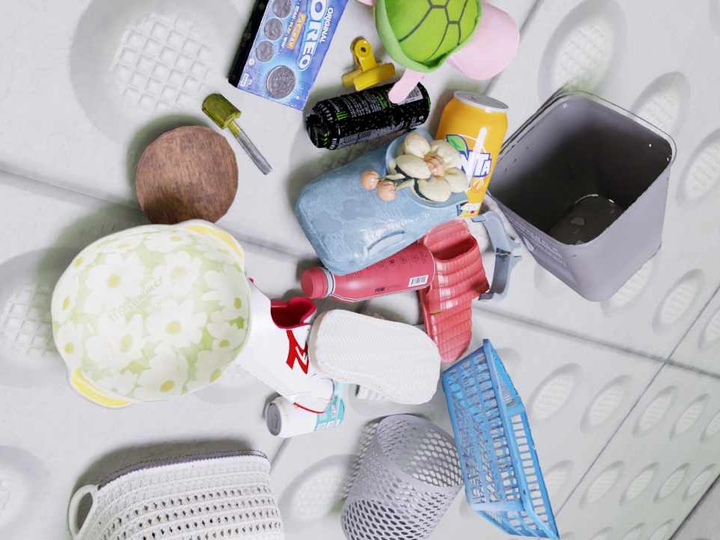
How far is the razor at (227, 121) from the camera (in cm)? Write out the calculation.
Edge pixels: (204, 99), (272, 170)
True span across the view ≈ 9.9 cm
Span in pixels = √((272 - 204)² + (170 - 99)²) = 98 px
Focal length ≈ 690 px
Depth = focal length · true span / span in pixels = 690 · 9.9 / 98 = 69.7 cm
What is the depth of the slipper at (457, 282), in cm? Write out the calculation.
Edge pixels: (440, 224), (462, 354)
True span across the view ≈ 18.6 cm
Span in pixels = √((462 - 440)² + (354 - 224)²) = 132 px
Depth = focal length · true span / span in pixels = 690 · 18.6 / 132 = 97.2 cm
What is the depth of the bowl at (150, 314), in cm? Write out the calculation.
Edge pixels: (51, 314), (250, 314)
True span across the view ≈ 20.1 cm
Span in pixels = 250 - 51 = 199 px
Depth = focal length · true span / span in pixels = 690 · 20.1 / 199 = 69.7 cm
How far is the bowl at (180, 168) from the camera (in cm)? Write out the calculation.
Edge pixels: (134, 175), (238, 175)
True span across the view ≈ 10.2 cm
Span in pixels = 238 - 134 = 104 px
Depth = focal length · true span / span in pixels = 690 · 10.2 / 104 = 67.7 cm
